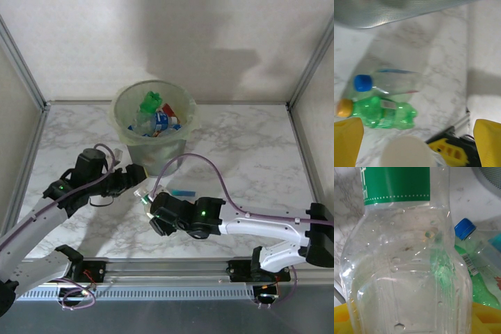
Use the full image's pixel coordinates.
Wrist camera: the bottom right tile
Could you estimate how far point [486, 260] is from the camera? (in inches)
The camera is 8.0 in from point [486, 260].
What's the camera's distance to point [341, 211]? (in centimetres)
Around 25.7 cm.
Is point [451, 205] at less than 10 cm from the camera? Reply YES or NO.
NO
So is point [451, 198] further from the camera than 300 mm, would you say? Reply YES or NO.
NO
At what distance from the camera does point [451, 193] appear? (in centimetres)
I'd say 25.5 cm.
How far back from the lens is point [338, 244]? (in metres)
It's roughly 0.247 m from the lens.
